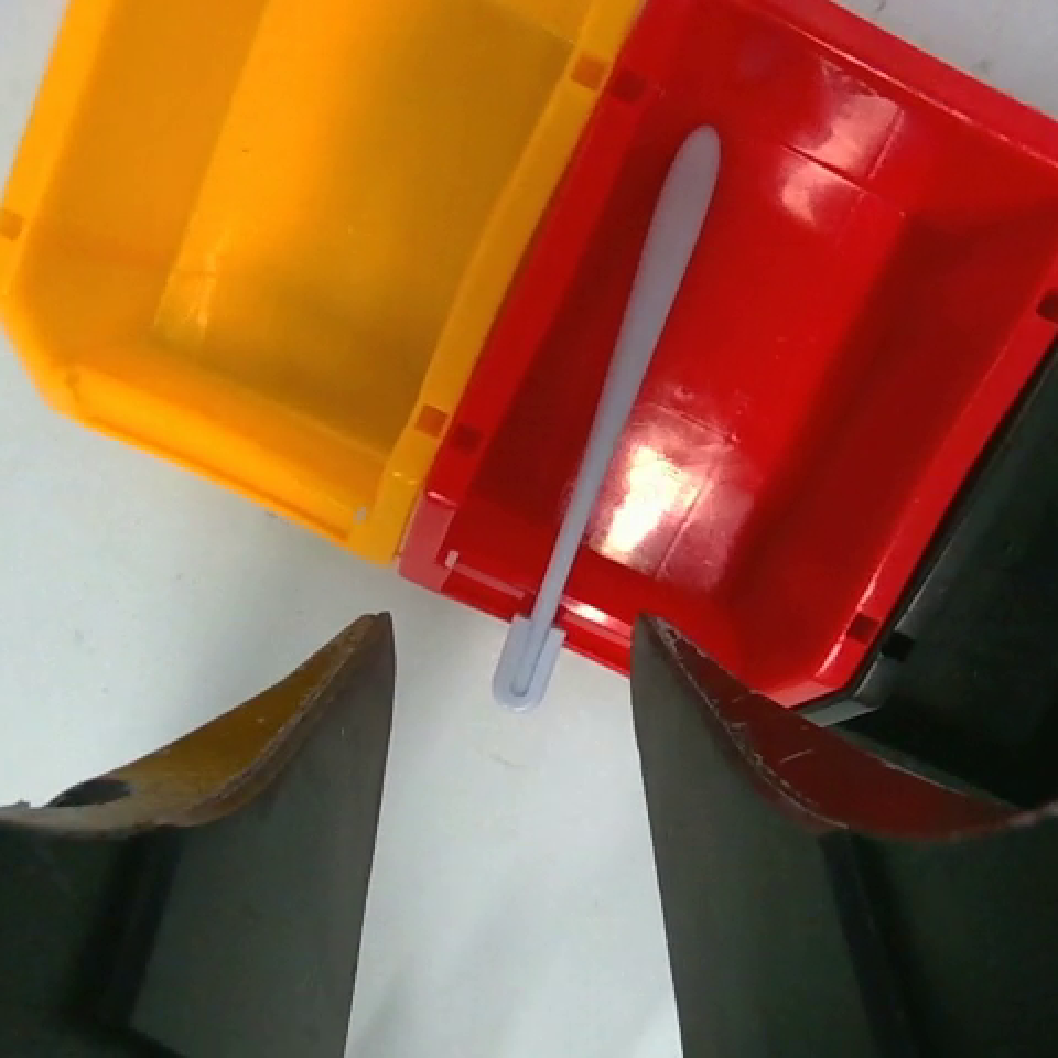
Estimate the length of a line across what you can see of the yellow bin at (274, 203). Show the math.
Real size ≈ 11.7 cm
Edges: (48, 77), (507, 281)
Apparent size = √((507 − 48)² + (281 − 77)²) = 502 px
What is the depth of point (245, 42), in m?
0.26
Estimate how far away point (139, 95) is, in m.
0.22
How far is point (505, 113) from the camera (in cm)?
26.6
